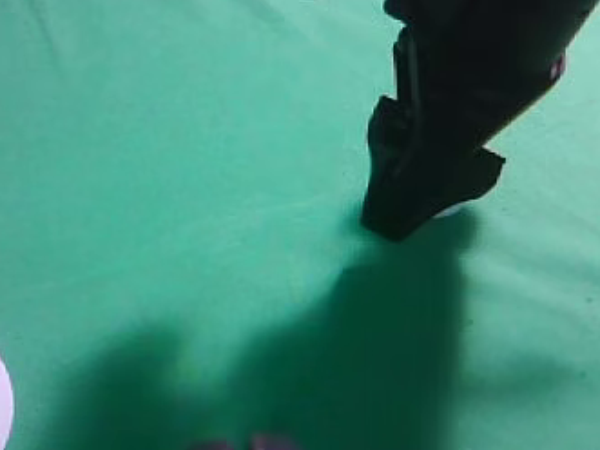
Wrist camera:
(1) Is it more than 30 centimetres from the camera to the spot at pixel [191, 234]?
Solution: Yes.
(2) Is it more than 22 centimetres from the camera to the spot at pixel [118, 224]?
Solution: Yes.
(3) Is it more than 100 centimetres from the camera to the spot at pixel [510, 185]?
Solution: No.
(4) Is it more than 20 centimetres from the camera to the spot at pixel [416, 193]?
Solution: Yes.
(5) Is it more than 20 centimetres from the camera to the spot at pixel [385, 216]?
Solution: Yes.
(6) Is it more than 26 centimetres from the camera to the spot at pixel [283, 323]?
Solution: Yes.
